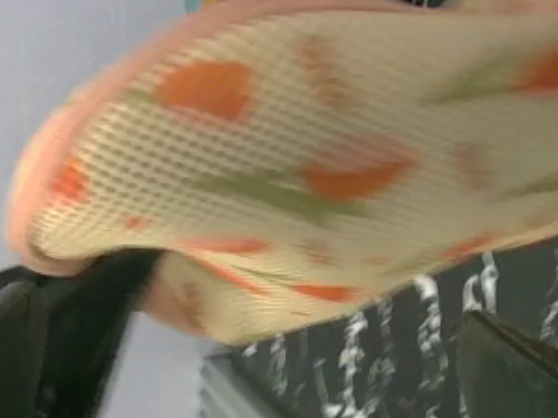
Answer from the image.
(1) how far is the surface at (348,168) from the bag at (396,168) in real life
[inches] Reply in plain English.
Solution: I'd say 0.6 in.
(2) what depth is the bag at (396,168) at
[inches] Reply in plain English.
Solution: Approximately 7.6 in.
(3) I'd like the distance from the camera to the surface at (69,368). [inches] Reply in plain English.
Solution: Maybe 10.3 in.
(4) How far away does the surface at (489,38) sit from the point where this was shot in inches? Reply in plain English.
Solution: Depth: 7.4 in.
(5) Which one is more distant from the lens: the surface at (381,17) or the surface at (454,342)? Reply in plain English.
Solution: The surface at (454,342), by depth.
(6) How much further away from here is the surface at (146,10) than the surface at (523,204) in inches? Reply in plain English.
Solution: Close to 21.0 in.
